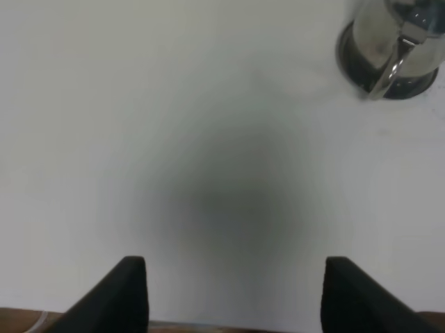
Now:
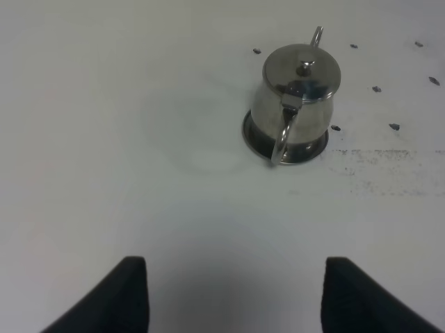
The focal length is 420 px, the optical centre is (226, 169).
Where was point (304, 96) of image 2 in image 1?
[430, 28]
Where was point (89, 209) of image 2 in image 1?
[160, 120]
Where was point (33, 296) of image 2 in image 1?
[102, 204]
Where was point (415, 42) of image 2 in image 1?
out of view
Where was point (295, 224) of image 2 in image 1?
[378, 169]
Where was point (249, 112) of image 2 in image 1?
[350, 24]
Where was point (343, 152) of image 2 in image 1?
out of view
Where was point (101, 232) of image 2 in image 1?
[172, 147]
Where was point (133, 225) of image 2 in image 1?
[204, 145]
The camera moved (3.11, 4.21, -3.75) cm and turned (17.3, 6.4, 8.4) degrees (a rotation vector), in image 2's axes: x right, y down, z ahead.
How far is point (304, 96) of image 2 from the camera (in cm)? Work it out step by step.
In image 1: (430, 28)
Lens distortion: small
With the camera's turn undone = (430, 28) rotated by (-17.3, -6.4, -8.4) degrees = (353, 141)
Parallax in x = 353 − 304 = 49 px
Pixels from centre = 353 − 226 = 127 px
Depth = (focal length × move right − pixels from centre × move ahead) / parallax = (420 × 3.11 − 127 × (-3.75)) / 49 = (1306.2 − (-476.25)) / 49 = 1782.45 / 49 = 36.4 cm
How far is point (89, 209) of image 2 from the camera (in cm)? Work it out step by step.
In image 1: (160, 120)
Lens distortion: small
With the camera's turn undone = (160, 120) rotated by (-17.3, -6.4, -8.4) degrees = (112, 262)
Parallax in y = 262 − 209 = 53 px
Pixels from centre = 262 − 169 = 93 px
Depth = (focal length × move down − pixels from centre × move ahead) / parallax = (420 × 4.21 − 93 × (-3.75)) / 53 = (1768.2 − (-348.75)) / 53 = 2116.95 / 53 = 39.9 cm
